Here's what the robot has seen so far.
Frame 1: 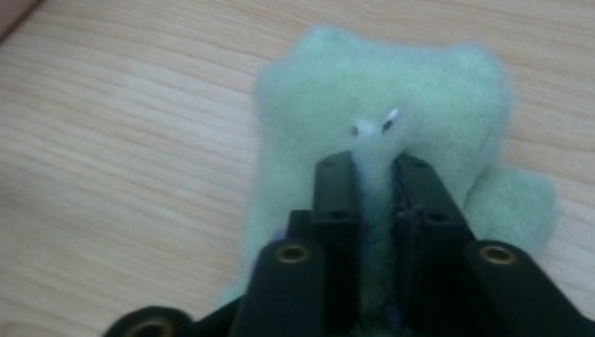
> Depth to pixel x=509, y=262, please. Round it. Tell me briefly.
About 0.06 m.
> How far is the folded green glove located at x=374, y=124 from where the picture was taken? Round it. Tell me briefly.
I'd estimate 0.09 m.
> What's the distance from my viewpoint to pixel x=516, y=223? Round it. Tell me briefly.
I'd say 0.10 m.
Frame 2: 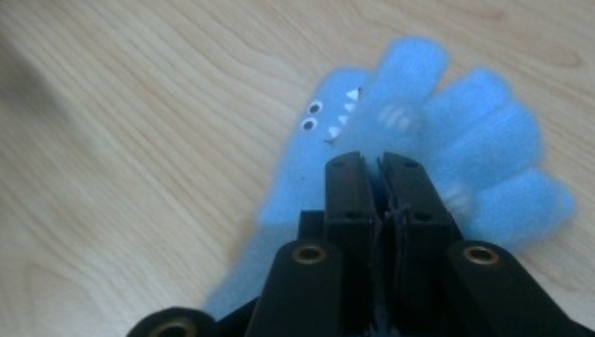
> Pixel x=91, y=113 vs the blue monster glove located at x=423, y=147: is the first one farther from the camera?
yes
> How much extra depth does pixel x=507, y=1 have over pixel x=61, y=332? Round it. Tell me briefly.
0.05 m, approximately.
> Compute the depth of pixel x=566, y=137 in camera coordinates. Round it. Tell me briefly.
Depth: 0.16 m.
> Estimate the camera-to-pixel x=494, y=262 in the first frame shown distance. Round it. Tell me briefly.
I'd say 0.06 m.
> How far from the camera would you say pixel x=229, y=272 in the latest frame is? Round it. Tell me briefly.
Depth: 0.15 m.
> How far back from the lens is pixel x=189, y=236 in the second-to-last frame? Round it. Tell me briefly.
Close to 0.15 m.
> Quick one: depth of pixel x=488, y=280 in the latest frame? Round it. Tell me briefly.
The camera is 0.06 m from pixel x=488, y=280 in the latest frame.
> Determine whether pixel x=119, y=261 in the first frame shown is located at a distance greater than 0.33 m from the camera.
no
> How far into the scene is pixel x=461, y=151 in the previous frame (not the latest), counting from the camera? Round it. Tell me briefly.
That's 0.08 m.
